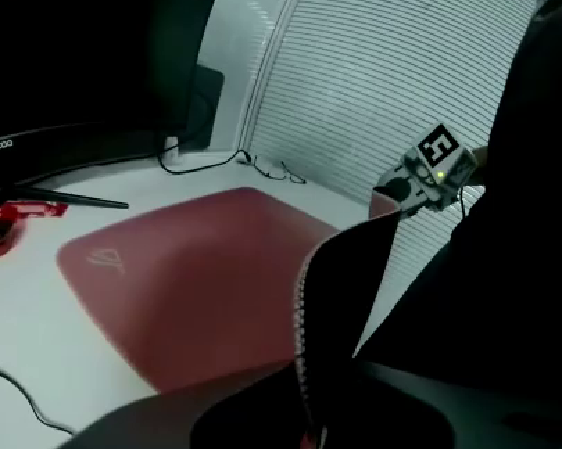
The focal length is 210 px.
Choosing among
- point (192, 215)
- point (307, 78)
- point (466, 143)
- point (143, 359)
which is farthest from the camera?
point (307, 78)

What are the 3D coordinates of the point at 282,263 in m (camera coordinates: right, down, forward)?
(0.001, 0.057, 0.299)

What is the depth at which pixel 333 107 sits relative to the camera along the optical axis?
0.689 metres

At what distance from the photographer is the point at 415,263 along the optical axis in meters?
0.692

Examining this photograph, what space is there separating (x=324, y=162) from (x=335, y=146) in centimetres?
7.3

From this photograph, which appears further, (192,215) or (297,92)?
(297,92)

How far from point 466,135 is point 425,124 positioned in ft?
0.481

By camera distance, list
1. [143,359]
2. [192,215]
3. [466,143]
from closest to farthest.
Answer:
[143,359] → [192,215] → [466,143]

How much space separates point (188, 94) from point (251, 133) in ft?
1.662

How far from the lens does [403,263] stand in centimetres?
71.4

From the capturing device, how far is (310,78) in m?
0.694

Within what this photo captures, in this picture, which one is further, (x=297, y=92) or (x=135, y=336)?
(x=297, y=92)

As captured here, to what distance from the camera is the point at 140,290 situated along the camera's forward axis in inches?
7.38

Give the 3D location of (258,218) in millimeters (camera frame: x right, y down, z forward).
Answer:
(-42, -12, 397)

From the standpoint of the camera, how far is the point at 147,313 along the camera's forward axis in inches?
6.63

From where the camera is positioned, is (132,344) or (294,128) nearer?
(132,344)

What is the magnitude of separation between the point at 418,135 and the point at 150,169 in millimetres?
775

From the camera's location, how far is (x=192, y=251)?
0.861 feet

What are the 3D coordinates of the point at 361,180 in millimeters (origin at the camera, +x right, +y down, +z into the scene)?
(285, -163, 717)

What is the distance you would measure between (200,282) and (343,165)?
65.9cm

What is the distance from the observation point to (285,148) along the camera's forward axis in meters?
0.811

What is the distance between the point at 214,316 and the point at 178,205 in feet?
0.752

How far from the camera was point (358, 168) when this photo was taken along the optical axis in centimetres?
71.1
